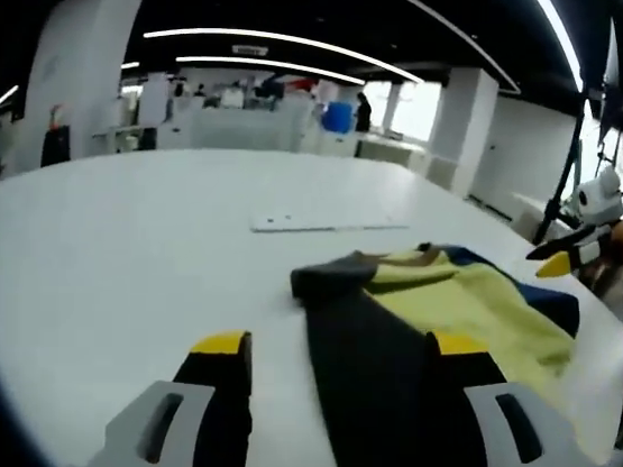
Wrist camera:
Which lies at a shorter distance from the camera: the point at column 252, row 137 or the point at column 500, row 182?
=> The point at column 252, row 137
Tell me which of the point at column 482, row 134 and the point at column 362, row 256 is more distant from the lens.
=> The point at column 482, row 134
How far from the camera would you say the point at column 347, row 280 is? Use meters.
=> 0.229 metres
